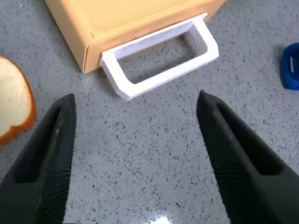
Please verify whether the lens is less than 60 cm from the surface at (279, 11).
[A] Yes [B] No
[A]
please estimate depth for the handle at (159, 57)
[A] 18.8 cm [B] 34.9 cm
[B]
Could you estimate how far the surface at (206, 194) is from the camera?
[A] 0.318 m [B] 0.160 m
[A]
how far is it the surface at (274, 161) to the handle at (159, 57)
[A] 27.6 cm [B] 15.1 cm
[A]
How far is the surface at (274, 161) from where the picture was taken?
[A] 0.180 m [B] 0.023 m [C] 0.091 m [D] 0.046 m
[C]
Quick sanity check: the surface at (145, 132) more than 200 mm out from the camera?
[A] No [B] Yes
[B]
